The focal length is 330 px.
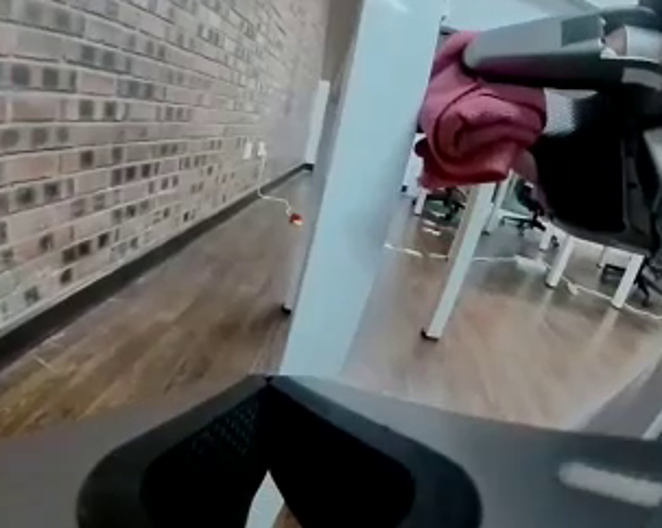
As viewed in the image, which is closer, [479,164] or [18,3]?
[479,164]

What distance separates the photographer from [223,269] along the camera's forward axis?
1.25 meters

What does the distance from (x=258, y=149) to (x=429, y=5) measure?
6.434 feet

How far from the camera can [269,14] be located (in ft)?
4.75

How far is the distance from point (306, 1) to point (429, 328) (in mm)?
2444

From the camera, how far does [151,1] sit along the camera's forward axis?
62.4cm

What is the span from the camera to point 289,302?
110.4 centimetres

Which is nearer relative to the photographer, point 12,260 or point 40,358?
point 12,260

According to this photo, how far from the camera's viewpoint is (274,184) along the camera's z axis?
2633mm

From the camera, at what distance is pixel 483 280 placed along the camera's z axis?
186.8cm

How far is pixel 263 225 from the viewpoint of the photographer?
5.967 ft

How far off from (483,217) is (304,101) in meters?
2.55

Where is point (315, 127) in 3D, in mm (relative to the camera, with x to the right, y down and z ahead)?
(-146, -1634, 3745)

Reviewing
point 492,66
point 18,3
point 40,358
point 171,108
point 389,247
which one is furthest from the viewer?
point 389,247

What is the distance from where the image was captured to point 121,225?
841 mm

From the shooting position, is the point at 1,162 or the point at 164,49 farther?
the point at 164,49

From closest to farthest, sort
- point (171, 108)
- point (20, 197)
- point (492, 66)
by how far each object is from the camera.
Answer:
1. point (492, 66)
2. point (20, 197)
3. point (171, 108)

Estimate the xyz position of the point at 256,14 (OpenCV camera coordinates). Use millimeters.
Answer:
(-317, -1216, 1296)

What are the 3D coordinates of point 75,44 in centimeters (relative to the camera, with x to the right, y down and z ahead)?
(-52.2, -45.6, 46.0)

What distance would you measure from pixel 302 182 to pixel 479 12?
3051 mm

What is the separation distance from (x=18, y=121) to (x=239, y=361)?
0.76 m

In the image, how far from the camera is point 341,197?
8.55 inches

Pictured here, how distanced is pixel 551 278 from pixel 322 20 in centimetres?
301.7
